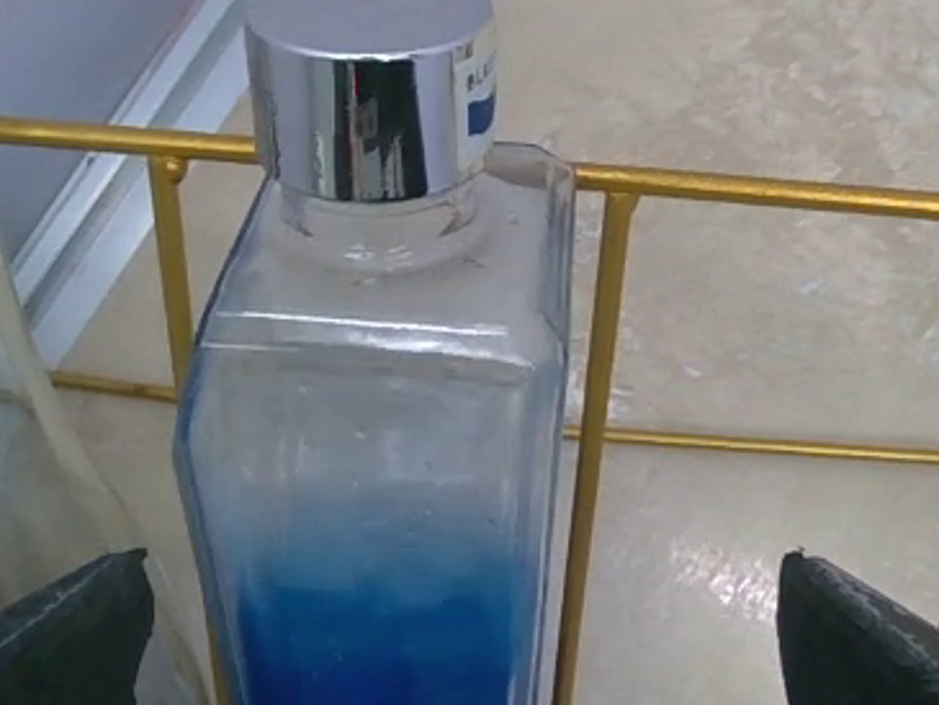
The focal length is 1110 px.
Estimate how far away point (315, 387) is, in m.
0.153
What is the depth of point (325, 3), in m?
0.143
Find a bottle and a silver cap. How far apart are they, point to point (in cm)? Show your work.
Bottle: at (371, 410), depth ≈ 15.6 cm
Silver cap: at (371, 29), depth ≈ 13.8 cm
Difference across the image ≈ 4.8 cm
Depth difference = 15.6 - 13.8 = 1.8 cm
Total distance = √(difference across the image² + depth difference²) = √(4.8² + 1.8²) = 5.1 cm
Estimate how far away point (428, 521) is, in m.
0.168
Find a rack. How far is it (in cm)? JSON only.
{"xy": [621, 183], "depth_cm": 19.4}
